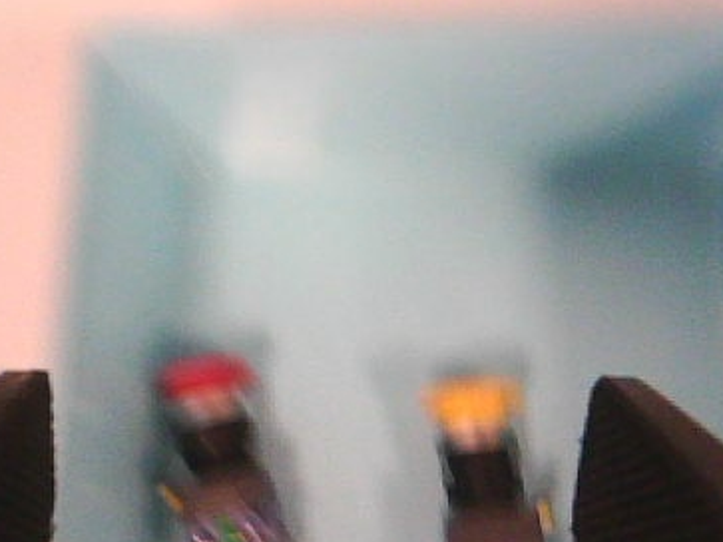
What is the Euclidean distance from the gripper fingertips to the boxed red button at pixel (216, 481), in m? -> 0.23m
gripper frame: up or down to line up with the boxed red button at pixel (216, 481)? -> down
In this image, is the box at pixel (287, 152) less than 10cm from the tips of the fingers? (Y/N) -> N
